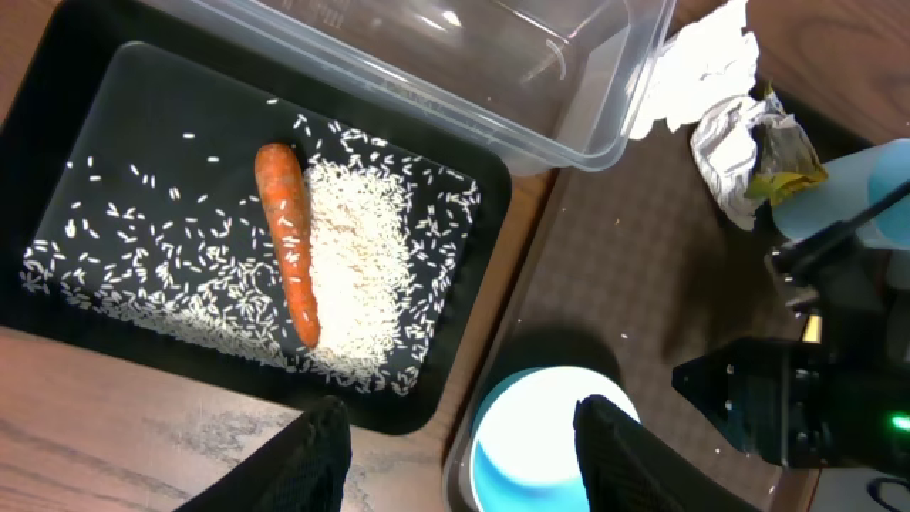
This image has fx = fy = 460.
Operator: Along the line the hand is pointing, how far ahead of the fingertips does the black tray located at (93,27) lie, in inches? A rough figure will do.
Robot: 9 in
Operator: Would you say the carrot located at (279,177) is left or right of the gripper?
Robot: Left
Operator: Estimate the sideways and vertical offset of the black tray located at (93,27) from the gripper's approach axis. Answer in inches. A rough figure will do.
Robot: 8 in to the left / 3 in up
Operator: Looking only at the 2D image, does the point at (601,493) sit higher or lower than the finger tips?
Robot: Lower
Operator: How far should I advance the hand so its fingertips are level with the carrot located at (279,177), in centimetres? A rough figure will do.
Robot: 20 cm
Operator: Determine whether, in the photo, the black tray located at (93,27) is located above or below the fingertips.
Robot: Above
